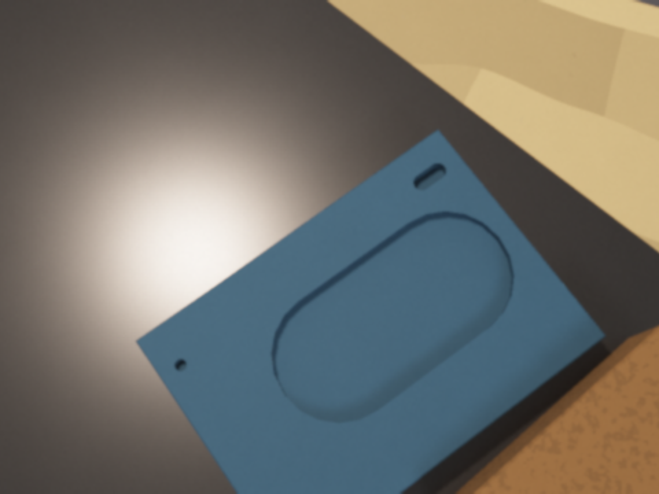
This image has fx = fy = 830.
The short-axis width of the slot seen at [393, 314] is 1.8 inches.
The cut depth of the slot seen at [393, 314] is 0.2 inches.
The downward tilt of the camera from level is 76°.
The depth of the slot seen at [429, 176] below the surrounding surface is 0.2 inches.
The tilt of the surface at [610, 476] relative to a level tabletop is 0°.
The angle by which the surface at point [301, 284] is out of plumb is 90°.
